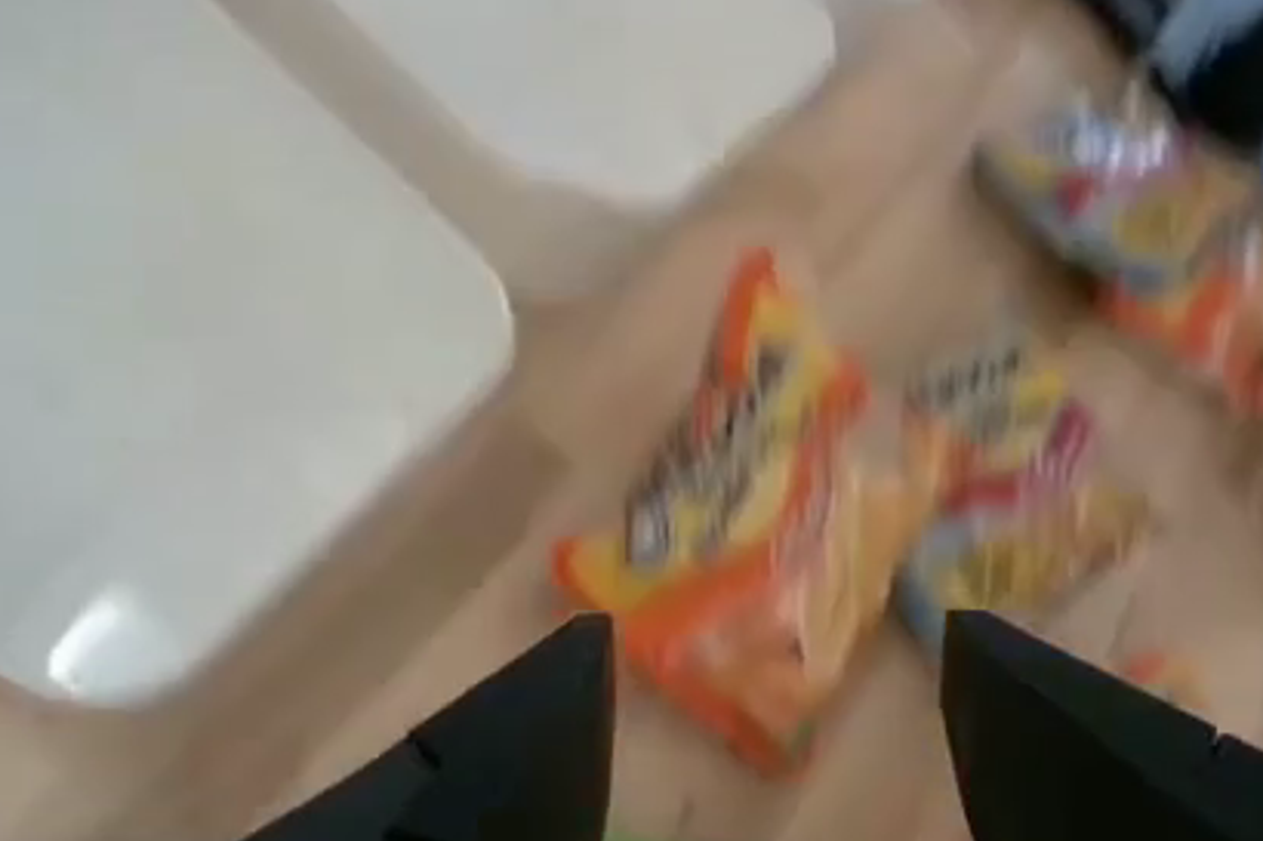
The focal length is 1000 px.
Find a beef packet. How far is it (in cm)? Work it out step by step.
Pixel: (780, 503)
Endpoints: (657, 686), (860, 373)
Apparent size = sqrt((860 - 657)**2 + (686 - 373)**2) = 373 px
Actual size ~ 12.4 cm
Depth = focal length * actual size / apparent size = 1000 * 12.4 / 373 = 33.2 cm
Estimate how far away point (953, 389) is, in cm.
39.9
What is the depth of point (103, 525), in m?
0.23
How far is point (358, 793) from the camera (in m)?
0.07
